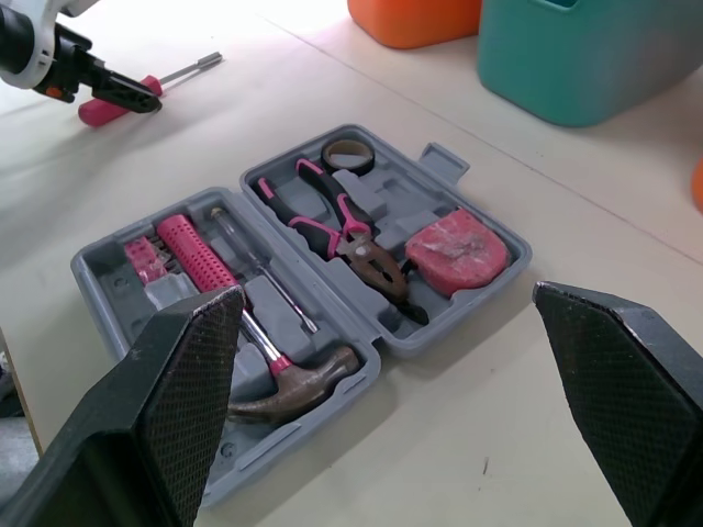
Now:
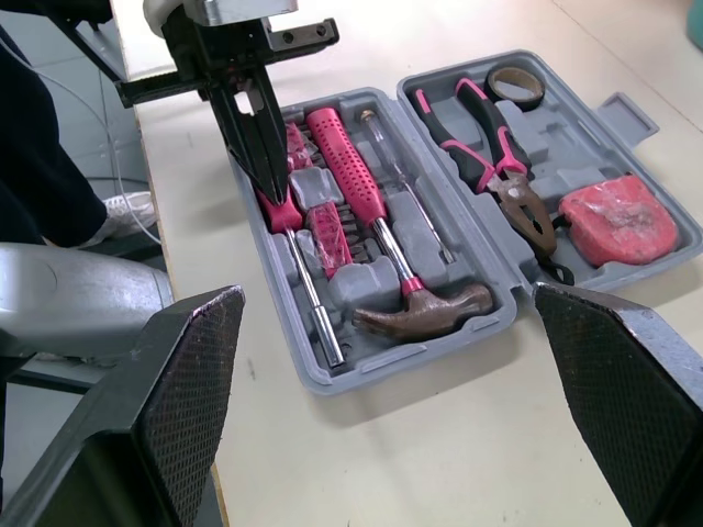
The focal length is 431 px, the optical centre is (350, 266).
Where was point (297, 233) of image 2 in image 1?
hidden
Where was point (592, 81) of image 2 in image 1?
[416, 135]
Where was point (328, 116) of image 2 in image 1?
[178, 223]
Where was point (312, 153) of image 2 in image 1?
[165, 261]
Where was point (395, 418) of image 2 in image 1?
[290, 506]
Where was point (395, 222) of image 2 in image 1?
[255, 307]
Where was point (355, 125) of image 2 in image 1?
[207, 224]
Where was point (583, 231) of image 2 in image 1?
[428, 269]
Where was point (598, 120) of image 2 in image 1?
[422, 169]
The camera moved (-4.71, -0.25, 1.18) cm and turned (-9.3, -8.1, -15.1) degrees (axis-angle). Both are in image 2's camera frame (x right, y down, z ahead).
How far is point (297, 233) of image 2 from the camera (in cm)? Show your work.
In image 1: hidden, so can't triangulate
Estimated depth: about 25.5 cm
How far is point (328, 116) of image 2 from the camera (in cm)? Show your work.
In image 1: (178, 223)
Lens distortion: small
Corrected for the turn = (178, 223) rotated by (9.3, 8.1, 15.1) degrees = (266, 119)
Disparity in x = 266 - 328 = -62 px
Pixels from centre = 266 - 350 = -84 px
Depth = (focal length * move right - pixels from centre * move ahead) / disparity = (431 * (-4.71) - (-84) * 1.18) / (-62) = (-2030.01 - (-99.12)) / (-62) = -1930.89 / (-62) = 31.1 cm
